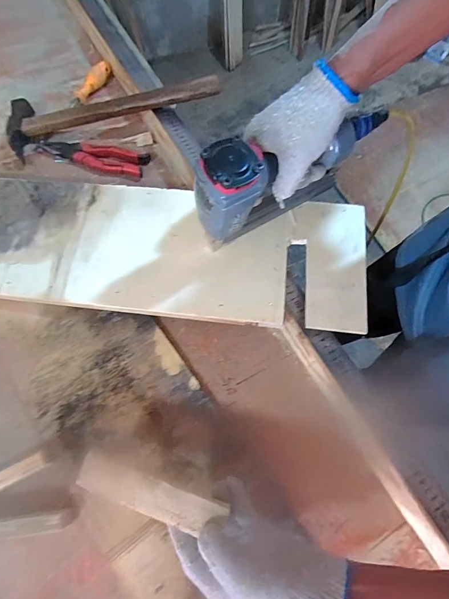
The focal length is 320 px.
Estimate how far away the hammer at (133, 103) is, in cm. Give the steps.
Opposite edges: (9, 144), (214, 75)
Physical size across the view ≈ 38.7 cm
Size in pixels = √((214 - 9)² + (144 - 75)²) = 216 px
Distance = focal length · physical size / size in pixels = 320 · 38.7 / 216 = 57.3 cm
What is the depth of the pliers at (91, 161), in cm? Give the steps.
Opposite edges: (32, 143), (147, 164)
Physical size across the view ≈ 21.4 cm
Size in pixels = √((147 - 32)² + (164 - 143)²) = 117 px
Distance = focal length · physical size / size in pixels = 320 · 21.4 / 117 = 58.5 cm
